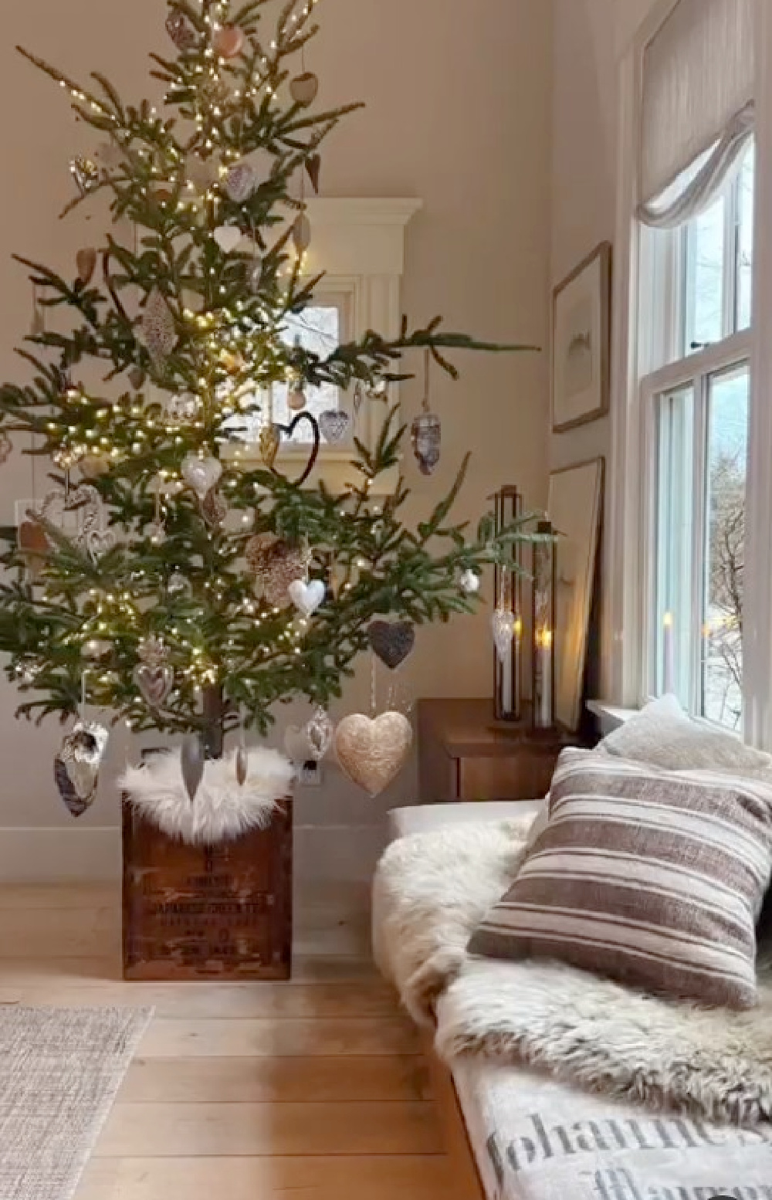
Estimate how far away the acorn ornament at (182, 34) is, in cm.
239.8
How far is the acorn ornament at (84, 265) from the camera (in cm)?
250.4
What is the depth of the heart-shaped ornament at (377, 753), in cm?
257.2
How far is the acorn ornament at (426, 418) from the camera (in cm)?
259.2
